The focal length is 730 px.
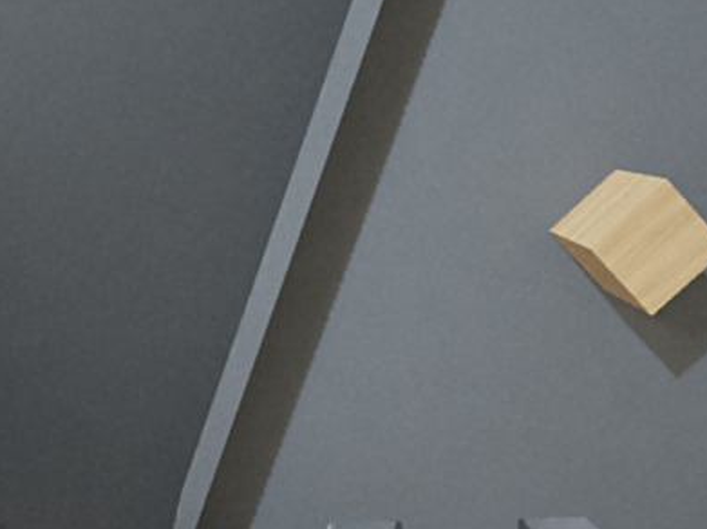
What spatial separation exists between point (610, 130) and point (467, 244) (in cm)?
5.3

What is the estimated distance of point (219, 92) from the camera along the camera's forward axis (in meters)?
0.210

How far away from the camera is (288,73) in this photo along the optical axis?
211 millimetres

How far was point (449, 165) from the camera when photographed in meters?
0.220

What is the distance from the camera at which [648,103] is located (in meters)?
0.223

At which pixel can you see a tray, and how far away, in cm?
(494,322), 23.2 cm

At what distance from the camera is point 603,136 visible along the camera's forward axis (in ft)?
0.732

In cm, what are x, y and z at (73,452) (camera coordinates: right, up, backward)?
(-9.0, -6.0, -22.8)

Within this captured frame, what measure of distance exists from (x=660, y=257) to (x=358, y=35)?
0.099 m

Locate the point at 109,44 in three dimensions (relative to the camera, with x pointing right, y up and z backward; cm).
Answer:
(-7.0, 6.3, -20.3)

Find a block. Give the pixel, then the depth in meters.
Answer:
(639, 239), 0.201 meters

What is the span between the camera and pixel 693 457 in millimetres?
250

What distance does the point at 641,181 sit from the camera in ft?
0.683

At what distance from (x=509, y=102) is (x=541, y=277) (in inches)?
2.13

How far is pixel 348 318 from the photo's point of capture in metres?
0.226
